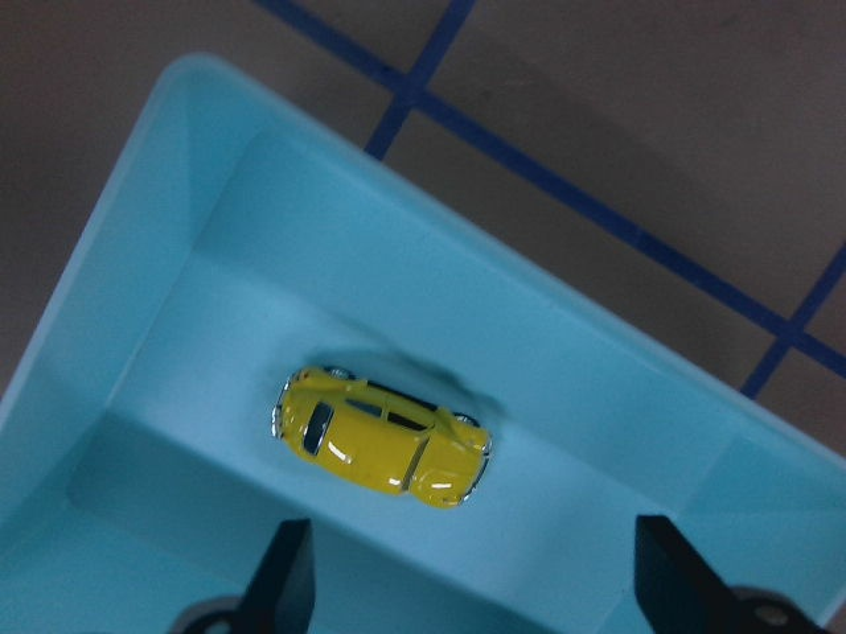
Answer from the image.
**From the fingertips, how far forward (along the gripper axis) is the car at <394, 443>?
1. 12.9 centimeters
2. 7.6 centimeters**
1. 12.9 centimeters

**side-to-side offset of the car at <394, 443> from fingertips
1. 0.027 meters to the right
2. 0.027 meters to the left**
2. 0.027 meters to the left

